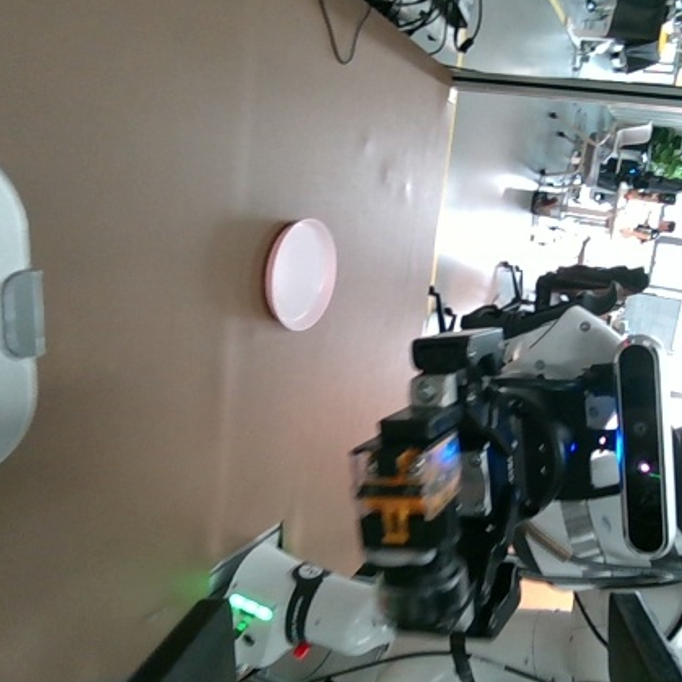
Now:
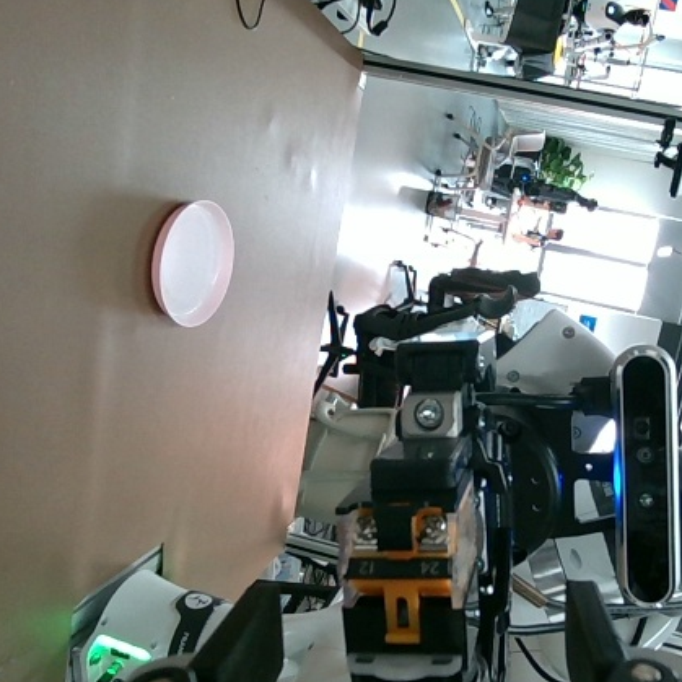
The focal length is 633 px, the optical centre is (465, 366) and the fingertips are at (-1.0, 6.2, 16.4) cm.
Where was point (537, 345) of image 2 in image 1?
[560, 338]
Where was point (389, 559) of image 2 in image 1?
[385, 485]
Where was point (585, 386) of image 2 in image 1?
[593, 372]
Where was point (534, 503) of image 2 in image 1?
[542, 467]
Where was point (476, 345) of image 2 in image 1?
[467, 339]
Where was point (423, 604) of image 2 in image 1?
[410, 516]
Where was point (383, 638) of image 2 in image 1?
[383, 538]
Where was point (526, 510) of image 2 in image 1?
[536, 473]
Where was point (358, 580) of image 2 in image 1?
[367, 500]
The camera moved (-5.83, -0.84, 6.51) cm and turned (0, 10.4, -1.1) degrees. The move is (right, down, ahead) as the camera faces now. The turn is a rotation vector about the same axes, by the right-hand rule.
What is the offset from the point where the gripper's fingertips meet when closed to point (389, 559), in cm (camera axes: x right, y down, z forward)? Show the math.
Match in image 1: (385, 485)
Lens distortion: small
Without the rotation = (385, 485) rotated by (0, -10.4, 1.1) degrees = (262, 487)
Shift in x = 262 − 389 = -127 px
Pixels from centre = 262 − 465 = -203 px
Depth = (focal length × move right − pixels from centre × move ahead) / shift = (633 × (-5.83) − (-203) × 6.51) / (-127) = (-3690.39 − (-1321.53)) / (-127) = -2368.86 / (-127) = 18.7 cm
Right of the camera = (x − centre x) × depth / focal length = (389 − 465) × 18.7 / 633 = -2.2 cm
Down from the camera = (y − centre y) × depth / focal length = (559 − 366) × 18.7 / 633 = 5.7 cm
From the fingertips = (right, down, depth) − fingertips = (-2.2, 5.7, 18.7) − (-1.0, 6.2, 16.4) = (-1.2, -0.5, 2.3) cm
Would the fingertips close on that exact spot? no
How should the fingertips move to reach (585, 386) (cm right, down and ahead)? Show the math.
Match in image 1: (593, 372)
Lens distortion: small
Without the rotation = (593, 372) rotated by (0, -10.4, 1.1) degrees = (476, 373)
Shift in x = 476 − 585 = -109 px
Pixels from centre = 476 − 465 = 11 px
Depth = (focal length × move right − pixels from centre × move ahead) / shift = (633 × (-5.83) − 11 × 6.51) / (-109) = (-3690.39 − 71.61) / (-109) = -3762 / (-109) = 34.5 cm
Right of the camera = (x − centre x) × depth / focal length = (585 − 465) × 34.5 / 633 = 6.5 cm
Down from the camera = (y − centre y) × depth / focal length = (386 − 366) × 34.5 / 633 = 1.1 cm
From the fingertips = (right, down, depth) − fingertips = (6.5, 1.1, 34.5) − (-1.0, 6.2, 16.4) = (7.5, -5.1, 18.1) cm
Would the fingertips close on that exact spot? no
